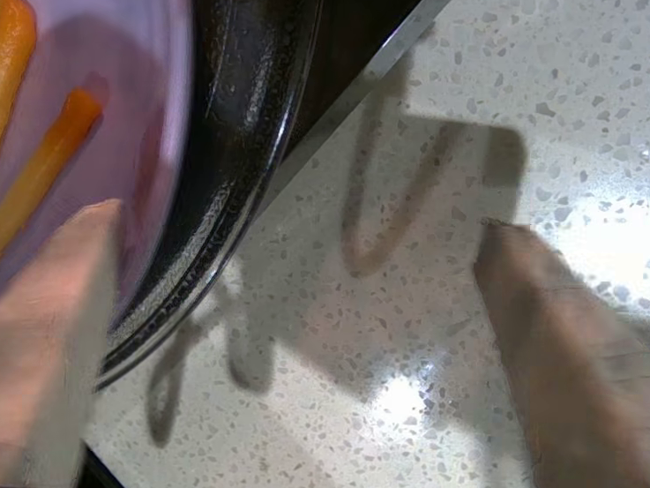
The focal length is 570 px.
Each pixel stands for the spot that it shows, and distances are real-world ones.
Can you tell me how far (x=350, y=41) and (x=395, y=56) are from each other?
16mm

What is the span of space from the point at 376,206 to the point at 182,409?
0.378 ft

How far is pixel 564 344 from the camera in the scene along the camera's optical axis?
0.100m

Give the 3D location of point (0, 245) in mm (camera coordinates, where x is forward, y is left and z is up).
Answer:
(154, 94, 0)

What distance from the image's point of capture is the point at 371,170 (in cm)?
19.1

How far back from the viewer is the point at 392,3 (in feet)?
0.552

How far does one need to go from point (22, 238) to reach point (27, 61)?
5.0 centimetres

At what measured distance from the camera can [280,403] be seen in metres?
0.216

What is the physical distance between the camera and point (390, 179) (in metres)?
0.191

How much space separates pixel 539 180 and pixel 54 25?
0.147 meters

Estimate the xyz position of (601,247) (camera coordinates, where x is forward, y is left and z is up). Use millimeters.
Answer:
(182, -82, -1)

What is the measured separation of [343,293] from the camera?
20.2cm

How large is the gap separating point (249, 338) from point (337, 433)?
0.161ft

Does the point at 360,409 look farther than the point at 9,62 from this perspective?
Yes

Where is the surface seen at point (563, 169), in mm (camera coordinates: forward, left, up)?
(180, -70, 22)

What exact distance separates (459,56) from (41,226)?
0.134 meters

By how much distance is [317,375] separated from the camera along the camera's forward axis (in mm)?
210

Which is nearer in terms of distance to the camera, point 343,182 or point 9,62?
point 9,62

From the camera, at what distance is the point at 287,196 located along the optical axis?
198mm

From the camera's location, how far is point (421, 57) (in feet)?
0.594
